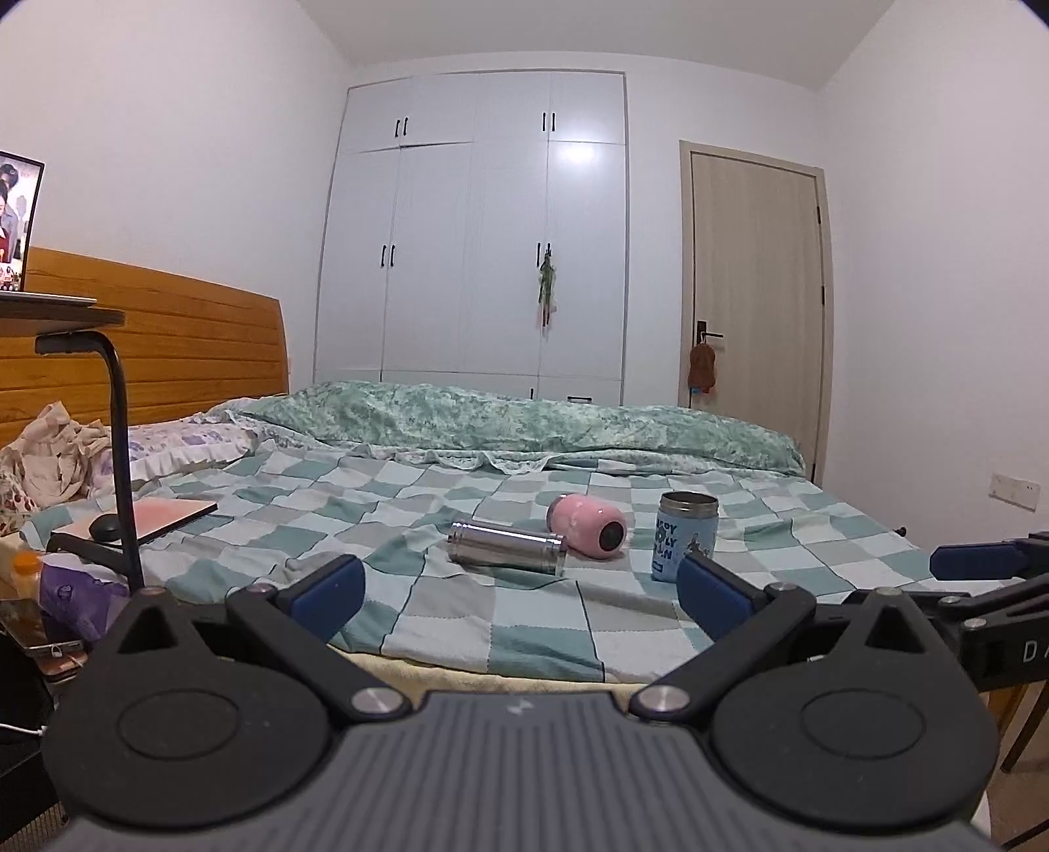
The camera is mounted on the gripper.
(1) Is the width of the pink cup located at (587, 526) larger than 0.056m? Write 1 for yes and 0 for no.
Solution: 1
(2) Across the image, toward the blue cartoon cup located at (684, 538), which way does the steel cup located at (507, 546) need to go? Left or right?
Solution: right
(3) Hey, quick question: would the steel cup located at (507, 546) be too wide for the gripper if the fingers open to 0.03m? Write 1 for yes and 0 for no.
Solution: 1
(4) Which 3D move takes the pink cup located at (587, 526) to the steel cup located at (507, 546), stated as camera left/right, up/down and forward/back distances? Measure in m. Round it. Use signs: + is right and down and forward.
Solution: -0.11, 0.01, -0.07
